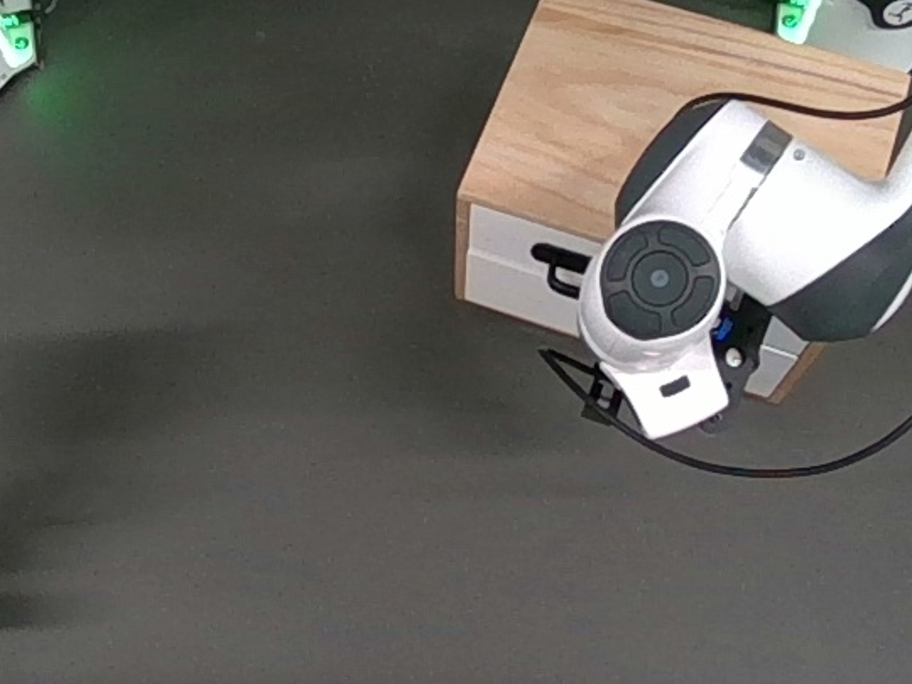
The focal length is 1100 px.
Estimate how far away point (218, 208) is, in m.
1.212
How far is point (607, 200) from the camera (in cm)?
95.2
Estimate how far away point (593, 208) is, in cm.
94.9
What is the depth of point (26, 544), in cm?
108.1
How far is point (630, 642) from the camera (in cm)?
102.7
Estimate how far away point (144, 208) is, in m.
1.213
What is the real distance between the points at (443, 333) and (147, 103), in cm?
44.3
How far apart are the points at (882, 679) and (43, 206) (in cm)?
97.8
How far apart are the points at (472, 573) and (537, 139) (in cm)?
40.8
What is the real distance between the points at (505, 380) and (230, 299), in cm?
30.4
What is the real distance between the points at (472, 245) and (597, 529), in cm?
29.9
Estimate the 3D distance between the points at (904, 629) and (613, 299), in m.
0.578
